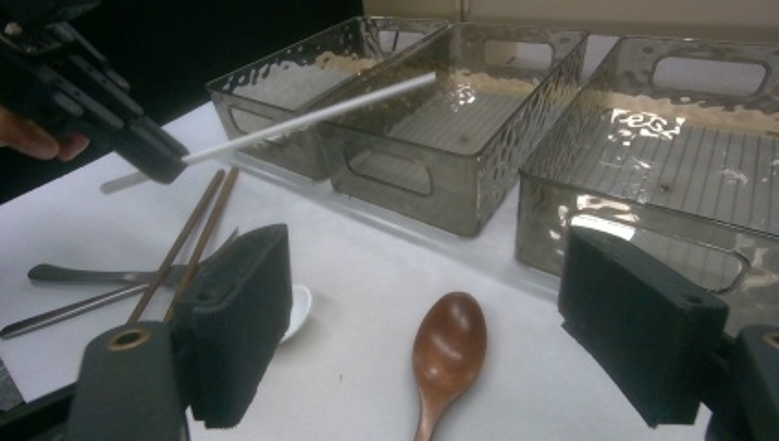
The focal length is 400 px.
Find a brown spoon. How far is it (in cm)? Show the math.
Pixel: (451, 344)
Edges: (414, 366), (480, 366)
Span in pixels = 480 - 414 = 66 px
Physical span ≈ 3.7 cm
Distance = focal length × physical span / span in pixels = 400 × 3.7 / 66 = 22.4 cm
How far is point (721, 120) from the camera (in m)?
0.370
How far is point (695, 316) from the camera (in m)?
0.062
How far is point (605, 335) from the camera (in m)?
0.081
